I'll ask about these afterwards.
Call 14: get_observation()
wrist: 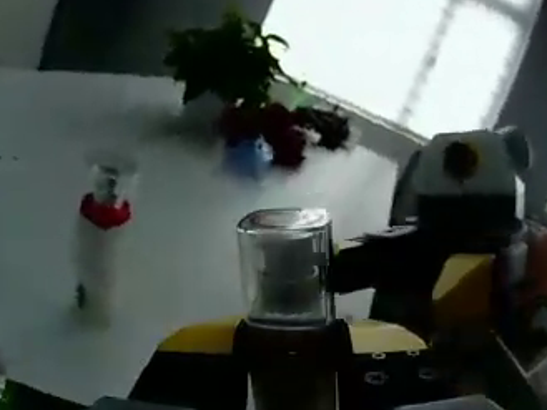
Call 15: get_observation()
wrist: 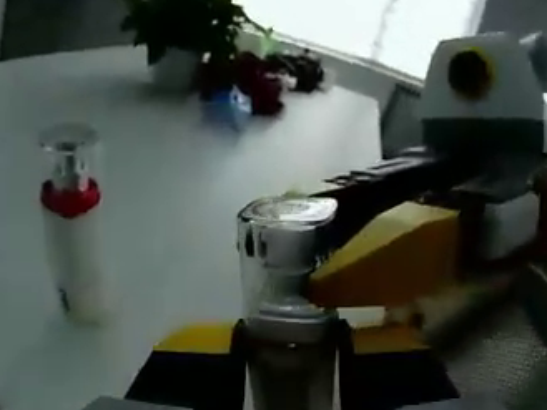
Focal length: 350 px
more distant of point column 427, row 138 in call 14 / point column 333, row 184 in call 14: Point column 427, row 138 in call 14.
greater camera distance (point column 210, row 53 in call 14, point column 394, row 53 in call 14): Point column 394, row 53 in call 14.
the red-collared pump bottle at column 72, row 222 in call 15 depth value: 0.7 feet.
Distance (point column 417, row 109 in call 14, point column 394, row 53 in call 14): 1.3 feet.
